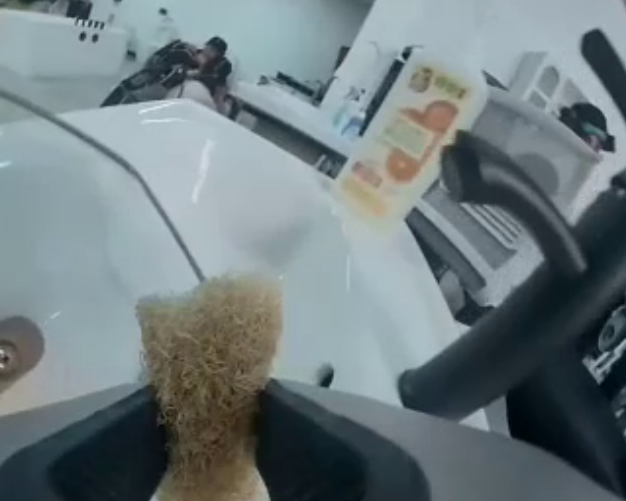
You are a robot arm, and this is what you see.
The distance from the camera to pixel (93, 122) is 0.205 m.
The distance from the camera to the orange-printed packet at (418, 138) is 0.327 m.
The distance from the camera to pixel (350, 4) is 3.765 m.
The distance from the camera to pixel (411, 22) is 1.552 m.
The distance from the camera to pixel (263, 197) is 0.366 m.
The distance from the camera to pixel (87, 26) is 2.007 m.
